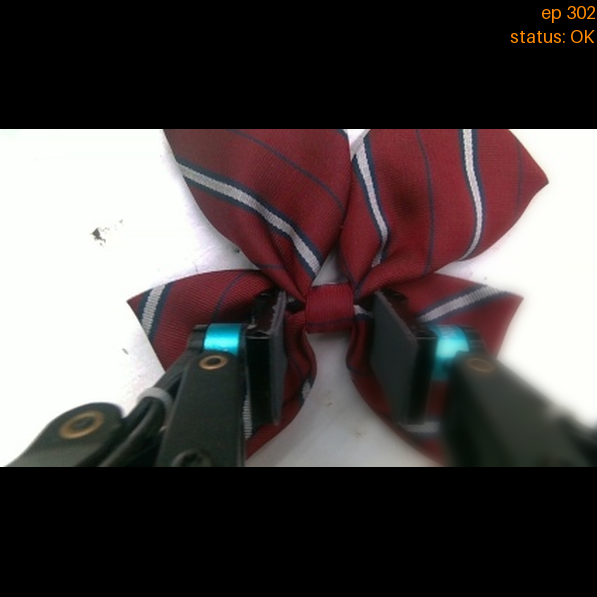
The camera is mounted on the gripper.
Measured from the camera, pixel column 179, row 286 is 8.9 centimetres away.
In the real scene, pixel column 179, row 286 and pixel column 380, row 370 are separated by 6.2 centimetres, point to point.
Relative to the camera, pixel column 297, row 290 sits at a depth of 8.9 centimetres.
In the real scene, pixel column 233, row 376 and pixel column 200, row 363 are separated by 0.9 centimetres, point to point.
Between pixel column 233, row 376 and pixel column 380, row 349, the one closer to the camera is pixel column 233, row 376.
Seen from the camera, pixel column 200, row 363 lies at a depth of 6.5 centimetres.
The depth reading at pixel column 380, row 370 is 8.5 centimetres.
